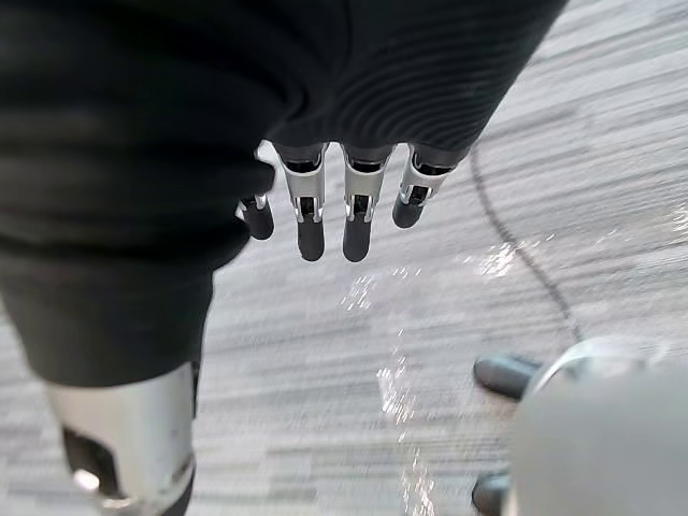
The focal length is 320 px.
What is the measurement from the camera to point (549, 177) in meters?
0.54

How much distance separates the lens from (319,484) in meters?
0.61

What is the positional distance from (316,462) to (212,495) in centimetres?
26.8

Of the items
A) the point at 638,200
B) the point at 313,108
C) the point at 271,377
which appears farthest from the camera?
the point at 271,377

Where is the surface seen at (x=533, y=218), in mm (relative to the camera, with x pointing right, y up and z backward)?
(330, 88, -541)

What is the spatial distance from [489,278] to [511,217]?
0.11 metres

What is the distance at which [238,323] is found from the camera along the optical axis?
71.5 cm

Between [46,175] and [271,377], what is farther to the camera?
[271,377]

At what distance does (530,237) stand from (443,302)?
0.18 meters

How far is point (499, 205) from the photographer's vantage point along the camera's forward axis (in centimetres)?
56.0

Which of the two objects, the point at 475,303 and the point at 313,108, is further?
the point at 475,303

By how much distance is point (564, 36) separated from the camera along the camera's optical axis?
0.56 meters

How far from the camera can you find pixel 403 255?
1.978ft

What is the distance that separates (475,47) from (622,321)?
23.82 inches

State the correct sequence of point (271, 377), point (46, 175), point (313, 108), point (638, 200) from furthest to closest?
point (271, 377) > point (638, 200) > point (313, 108) > point (46, 175)

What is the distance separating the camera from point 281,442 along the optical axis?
650 mm

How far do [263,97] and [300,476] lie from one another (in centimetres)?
71.7

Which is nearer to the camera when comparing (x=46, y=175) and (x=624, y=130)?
(x=46, y=175)

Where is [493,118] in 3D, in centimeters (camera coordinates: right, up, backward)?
(28.3, 27.3, -58.2)

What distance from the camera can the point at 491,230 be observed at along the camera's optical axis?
55.8 centimetres

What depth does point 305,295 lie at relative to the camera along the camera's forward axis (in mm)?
662

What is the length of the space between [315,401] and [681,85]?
2.641 feet

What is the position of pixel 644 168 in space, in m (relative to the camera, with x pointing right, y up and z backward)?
(0.476, 0.159, -0.496)
